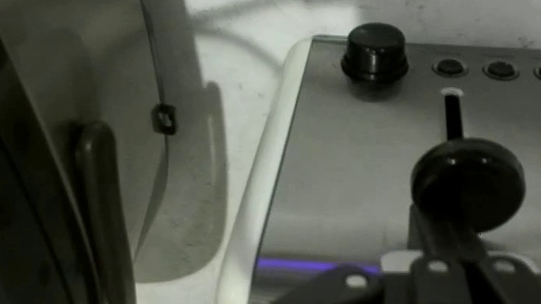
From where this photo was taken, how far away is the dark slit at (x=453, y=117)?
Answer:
It's roughly 228mm from the lens.
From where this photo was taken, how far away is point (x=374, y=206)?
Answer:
It's roughly 196mm from the lens.
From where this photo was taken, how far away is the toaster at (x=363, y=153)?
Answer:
It's roughly 215mm from the lens.
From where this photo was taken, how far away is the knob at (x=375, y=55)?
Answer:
It's roughly 243mm from the lens.
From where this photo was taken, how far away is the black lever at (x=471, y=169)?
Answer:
It's roughly 156mm from the lens.
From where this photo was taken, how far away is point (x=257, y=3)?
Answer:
It's roughly 305mm from the lens.
